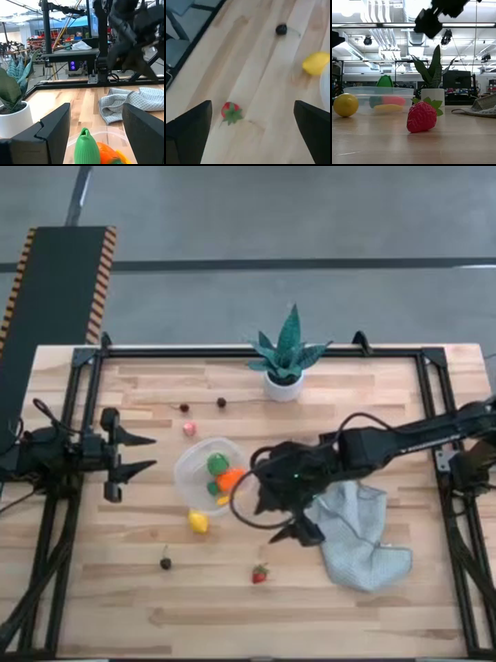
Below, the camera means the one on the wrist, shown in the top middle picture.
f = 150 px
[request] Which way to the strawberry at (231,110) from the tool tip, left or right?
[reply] left
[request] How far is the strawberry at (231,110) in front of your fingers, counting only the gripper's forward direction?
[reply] approx. 14.2 cm
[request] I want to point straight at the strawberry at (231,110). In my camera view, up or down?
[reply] down
